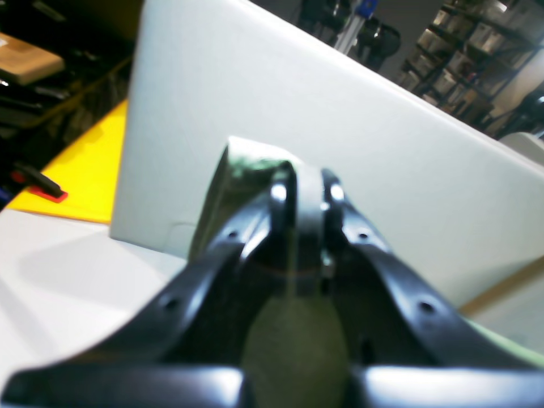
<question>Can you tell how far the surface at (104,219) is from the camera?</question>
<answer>23.8 inches</answer>
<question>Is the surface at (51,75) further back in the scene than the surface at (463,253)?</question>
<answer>yes</answer>
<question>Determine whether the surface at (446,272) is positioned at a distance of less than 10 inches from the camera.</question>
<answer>no</answer>
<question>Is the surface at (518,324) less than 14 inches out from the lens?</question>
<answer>no</answer>
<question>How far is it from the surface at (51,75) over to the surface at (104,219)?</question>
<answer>12.7 inches</answer>
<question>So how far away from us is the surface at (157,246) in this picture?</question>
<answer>23.2 inches</answer>
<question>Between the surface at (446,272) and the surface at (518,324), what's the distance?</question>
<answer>10.4 inches</answer>
